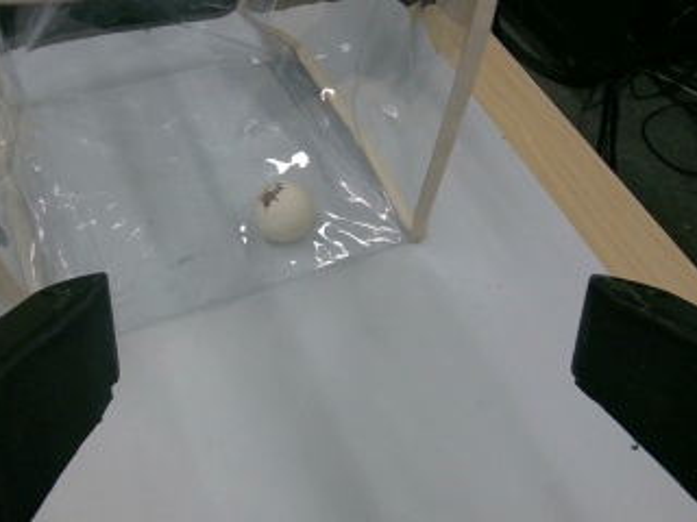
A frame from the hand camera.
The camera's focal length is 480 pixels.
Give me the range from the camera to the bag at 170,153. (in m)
~0.337 metres.
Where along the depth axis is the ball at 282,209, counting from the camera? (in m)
~0.320 metres.
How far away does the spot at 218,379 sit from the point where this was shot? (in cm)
~26.6 centimetres.
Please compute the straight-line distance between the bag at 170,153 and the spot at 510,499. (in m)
~0.311 metres.
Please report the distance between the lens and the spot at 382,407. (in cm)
~27.8 centimetres.
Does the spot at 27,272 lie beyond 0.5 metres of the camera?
No.
